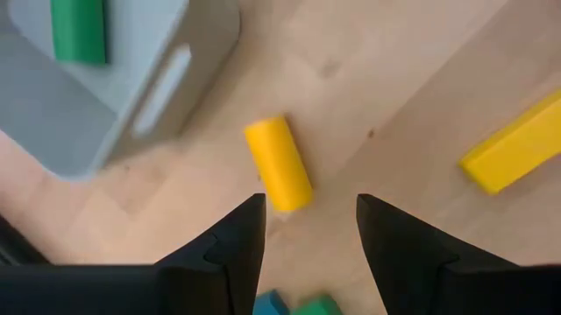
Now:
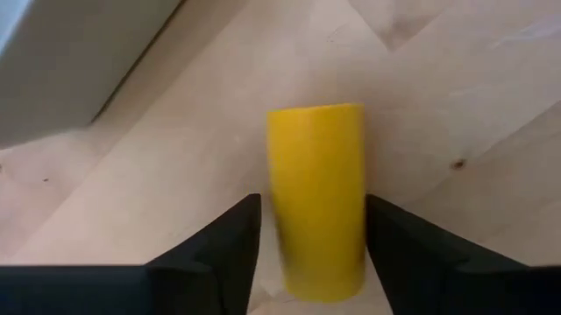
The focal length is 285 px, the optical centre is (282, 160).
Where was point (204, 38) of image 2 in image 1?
[233, 86]
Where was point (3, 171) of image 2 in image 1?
[130, 171]
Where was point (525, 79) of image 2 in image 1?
[394, 86]
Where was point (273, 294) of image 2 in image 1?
[285, 221]
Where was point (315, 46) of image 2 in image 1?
[289, 83]
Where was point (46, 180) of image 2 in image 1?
[152, 174]
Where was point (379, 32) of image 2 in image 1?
[319, 73]
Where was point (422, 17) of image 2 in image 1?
[338, 63]
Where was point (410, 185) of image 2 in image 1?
[348, 148]
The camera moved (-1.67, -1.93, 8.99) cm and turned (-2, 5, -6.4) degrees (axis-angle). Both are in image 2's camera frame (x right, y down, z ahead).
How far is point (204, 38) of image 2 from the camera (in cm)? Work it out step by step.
Same point in image 1: (233, 86)
Lens distortion: small
Corrected for the turn = (233, 86) rotated by (2, -5, 6.4) degrees = (216, 67)
Shift in y = 67 − 38 = 29 px
Pixels from centre = 67 − 160 = -93 px
Depth = (focal length × move down − pixels from centre × move ahead) / shift = (285 × (-1.93) − (-93) × 8.99) / 29 = (-550.05 − (-836.07)) / 29 = 286.02 / 29 = 9.9 cm
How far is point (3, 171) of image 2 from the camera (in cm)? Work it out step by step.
Same point in image 1: (130, 171)
Lens distortion: small
Corrected for the turn = (130, 171) rotated by (2, -5, 6.4) degrees = (97, 142)
Shift in x = 97 − 3 = 94 px
Pixels from centre = 97 − 282 = -185 px
Depth = (focal length × move right − pixels from centre × move ahead) / shift = (285 × (-1.67) − (-185) × 8.99) / 94 = (-475.95 − (-1663.15)) / 94 = 1187.2 / 94 = 12.6 cm
